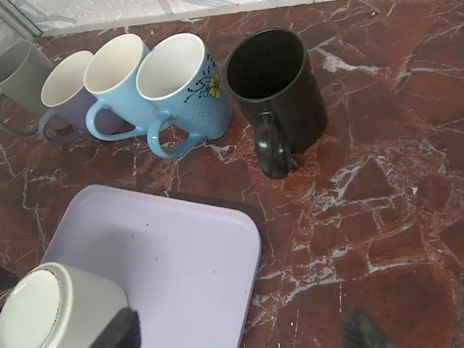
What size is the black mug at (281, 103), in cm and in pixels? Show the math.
Actual size ≈ 12.2 cm
Edges: (252, 35), (302, 151)
Size in the image = sqrt((302 - 252)^2 + (151 - 35)^2) = 126 px
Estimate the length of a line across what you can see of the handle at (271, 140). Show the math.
Actual size ≈ 5.8 cm
Edges: (265, 112), (279, 178)
Size in the image = sqrt((279 - 265)^2 + (178 - 112)^2) = 67 px
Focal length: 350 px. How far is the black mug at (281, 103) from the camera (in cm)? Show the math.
Depth = focal length * actual size / size in the image = 350 * 12.2 / 126 = 33.9 cm
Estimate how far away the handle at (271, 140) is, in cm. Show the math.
Depth = focal length * actual size / size in the image = 350 * 5.8 / 67 = 30.3 cm
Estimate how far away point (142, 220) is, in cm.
40.5
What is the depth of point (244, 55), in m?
0.352
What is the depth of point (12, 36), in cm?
79.4
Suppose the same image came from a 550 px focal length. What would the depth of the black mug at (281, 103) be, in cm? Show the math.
Depth = focal length * actual size / size in the image = 550 * 12.2 / 126 = 53.3 cm
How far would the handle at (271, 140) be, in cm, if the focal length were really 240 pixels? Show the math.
Depth = focal length * actual size / size in the image = 240 * 5.8 / 67 = 20.8 cm
